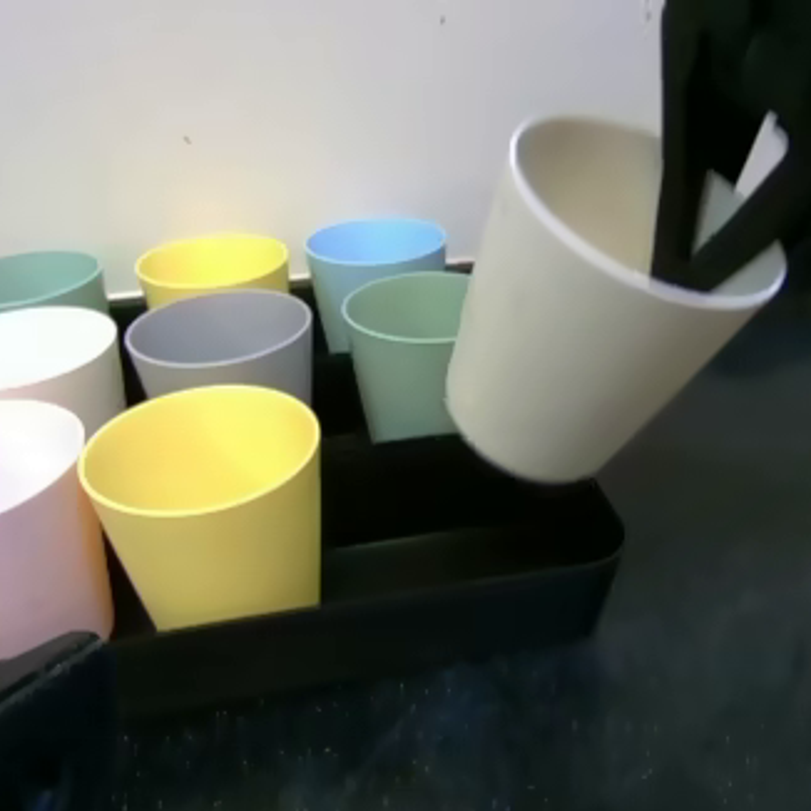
Prompt: Before I pick it up, is the yellow cup at <202, 463> wider than 0.1 metres? Write 1 for yes and 0 for no.
Response: 0

Prompt: What distance is the yellow cup at <202, 463> from the camera at, in metres? No need to be exact.
Response: 0.28 metres.

Prompt: What's the distance between the yellow cup at <202, 463> and the black tray at <466, 556>, in metres? No need to be exact.
Response: 0.11 metres.

